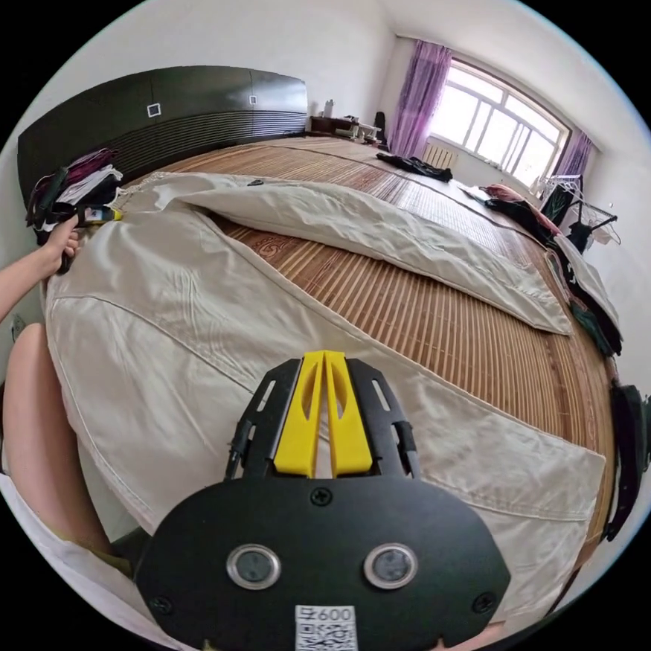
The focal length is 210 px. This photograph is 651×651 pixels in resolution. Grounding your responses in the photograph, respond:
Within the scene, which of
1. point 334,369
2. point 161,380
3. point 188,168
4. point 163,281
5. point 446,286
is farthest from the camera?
point 188,168

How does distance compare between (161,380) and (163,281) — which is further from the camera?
(163,281)

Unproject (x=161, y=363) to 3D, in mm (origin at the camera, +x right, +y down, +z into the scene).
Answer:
(-157, 36, 163)

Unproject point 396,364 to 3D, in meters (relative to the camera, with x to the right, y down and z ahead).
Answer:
(0.072, 0.039, 0.205)

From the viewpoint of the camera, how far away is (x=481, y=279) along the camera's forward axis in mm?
313

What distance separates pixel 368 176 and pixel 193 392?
2.884 feet

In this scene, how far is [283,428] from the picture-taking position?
0.070 meters

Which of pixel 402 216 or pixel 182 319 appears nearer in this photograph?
pixel 182 319

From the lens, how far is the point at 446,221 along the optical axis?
21.99 inches

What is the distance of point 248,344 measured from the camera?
193 mm

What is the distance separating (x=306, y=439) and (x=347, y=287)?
0.224 m

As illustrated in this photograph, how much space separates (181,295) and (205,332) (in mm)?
67

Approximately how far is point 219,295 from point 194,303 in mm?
31

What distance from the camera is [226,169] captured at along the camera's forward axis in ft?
1.810

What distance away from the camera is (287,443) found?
6.4cm

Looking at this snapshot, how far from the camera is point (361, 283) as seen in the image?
0.278 meters

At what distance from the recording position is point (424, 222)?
41.6 centimetres

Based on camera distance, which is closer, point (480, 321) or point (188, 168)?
point (480, 321)

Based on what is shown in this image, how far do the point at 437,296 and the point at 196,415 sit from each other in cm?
33.6

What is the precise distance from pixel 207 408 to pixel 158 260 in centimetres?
22.5

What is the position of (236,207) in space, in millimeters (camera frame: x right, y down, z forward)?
(-148, -198, 303)

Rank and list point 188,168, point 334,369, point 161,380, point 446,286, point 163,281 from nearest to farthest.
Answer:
1. point 334,369
2. point 161,380
3. point 163,281
4. point 446,286
5. point 188,168

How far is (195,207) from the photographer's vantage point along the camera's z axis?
302 mm
